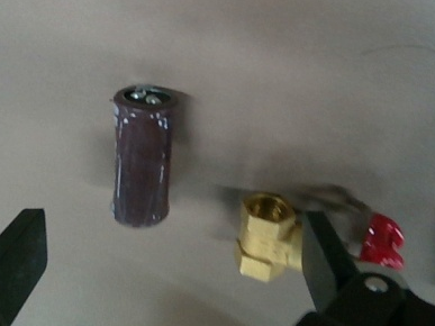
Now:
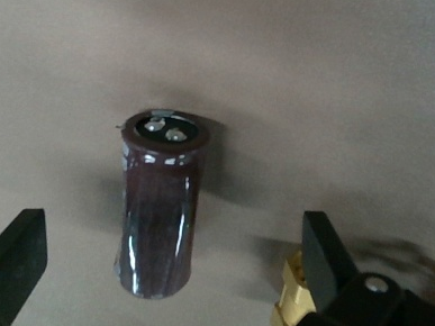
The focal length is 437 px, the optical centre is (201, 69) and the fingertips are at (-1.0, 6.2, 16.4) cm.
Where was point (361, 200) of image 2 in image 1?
[299, 153]
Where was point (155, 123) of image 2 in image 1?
[139, 93]
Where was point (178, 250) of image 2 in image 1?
[158, 188]
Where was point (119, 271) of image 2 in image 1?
[113, 207]
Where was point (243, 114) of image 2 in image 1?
[205, 87]
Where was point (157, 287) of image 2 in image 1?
[142, 218]
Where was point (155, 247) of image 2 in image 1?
[140, 185]
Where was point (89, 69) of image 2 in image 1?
[88, 55]
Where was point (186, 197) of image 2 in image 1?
[163, 145]
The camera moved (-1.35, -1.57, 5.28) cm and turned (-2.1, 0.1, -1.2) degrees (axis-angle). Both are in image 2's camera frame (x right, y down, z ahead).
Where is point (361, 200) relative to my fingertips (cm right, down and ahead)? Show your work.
Same point in image 1: (299, 153)
Lens distortion: small
Corrected for the turn = (299, 153) rotated by (2.1, -0.1, 1.2) degrees = (296, 138)
Disparity in x = 296 - 361 = -65 px
Pixels from centre = 296 - 201 = 95 px
Depth = (focal length * move right - pixels from centre * move ahead) / disparity = (437 * (-1.35) - 95 * 5.28) / (-65) = (-589.95 - 501.6) / (-65) = -1091.55 / (-65) = 16.8 cm
Right of the camera = (x - centre x) * depth / focal length = (361 - 201) * 16.8 / 437 = 6.2 cm
Down from the camera = (y - centre y) * depth / focal length = (200 - 69) * 16.8 / 437 = 5.0 cm
From the fingertips = (right, down, depth) - fingertips = (6.2, 5.0, 16.8) - (-1.0, 6.2, 16.4) = (7.2, -1.2, 0.4) cm
Between the fingers? no
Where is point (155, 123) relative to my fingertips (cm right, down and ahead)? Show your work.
Same point in image 1: (139, 93)
Lens distortion: small
Corrected for the turn = (139, 93) rotated by (2.1, -0.1, 1.2) degrees = (138, 76)
Disparity in y = 76 - 123 = -47 px
Pixels from centre = 76 - 69 = 7 px
Depth = (focal length * move down - pixels from centre * move ahead) / disparity = (437 * (-1.57) - 7 * 5.28) / (-47) = (-686.09 - 36.96) / (-47) = -723.05 / (-47) = 15.4 cm
Right of the camera = (x - centre x) * depth / focal length = (155 - 201) * 15.4 / 437 = -1.6 cm
Down from the camera = (y - centre y) * depth / focal length = (123 - 69) * 15.4 / 437 = 1.9 cm
From the fingertips = (right, down, depth) - fingertips = (-1.6, 1.9, 15.4) - (-1.0, 6.2, 16.4) = (-0.6, -4.3, -1.0) cm
Between the fingers? no
